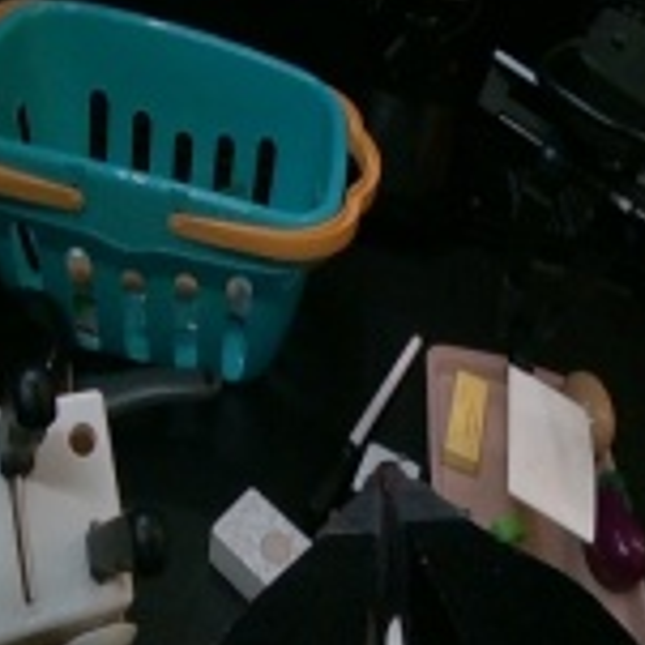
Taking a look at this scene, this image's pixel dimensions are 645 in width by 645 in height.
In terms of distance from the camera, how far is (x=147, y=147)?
0.570 metres

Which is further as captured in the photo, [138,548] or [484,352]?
[484,352]

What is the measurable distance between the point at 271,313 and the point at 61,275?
129 millimetres

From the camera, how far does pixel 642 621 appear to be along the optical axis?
1.372 feet

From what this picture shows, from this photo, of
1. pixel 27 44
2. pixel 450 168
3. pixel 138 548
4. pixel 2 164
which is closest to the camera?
pixel 138 548

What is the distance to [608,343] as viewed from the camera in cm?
61.7

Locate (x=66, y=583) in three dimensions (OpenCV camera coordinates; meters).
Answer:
(-0.092, 0.071, 0.243)

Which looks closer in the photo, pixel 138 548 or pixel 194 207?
pixel 138 548

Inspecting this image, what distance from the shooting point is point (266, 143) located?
548mm

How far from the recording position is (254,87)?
1.742 feet

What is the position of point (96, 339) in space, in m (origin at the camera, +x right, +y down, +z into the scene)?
(-0.153, 0.010, 0.467)

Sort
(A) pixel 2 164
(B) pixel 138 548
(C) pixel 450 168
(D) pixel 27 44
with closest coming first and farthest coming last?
(B) pixel 138 548
(A) pixel 2 164
(D) pixel 27 44
(C) pixel 450 168

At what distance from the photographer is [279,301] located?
1.441ft

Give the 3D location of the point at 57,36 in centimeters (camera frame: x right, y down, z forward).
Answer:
(-19.0, -15.4, 51.2)

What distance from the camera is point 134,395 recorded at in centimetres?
42.4

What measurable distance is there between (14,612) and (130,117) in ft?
1.210

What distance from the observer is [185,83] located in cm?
53.5

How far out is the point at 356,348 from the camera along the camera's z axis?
1.769 ft

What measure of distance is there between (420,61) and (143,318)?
33.1cm

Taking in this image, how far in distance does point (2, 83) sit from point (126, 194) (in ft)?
0.504

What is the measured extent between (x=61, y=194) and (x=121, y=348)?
4.36 inches

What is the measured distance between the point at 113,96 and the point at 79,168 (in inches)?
7.12

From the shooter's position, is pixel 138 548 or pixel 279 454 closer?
pixel 138 548
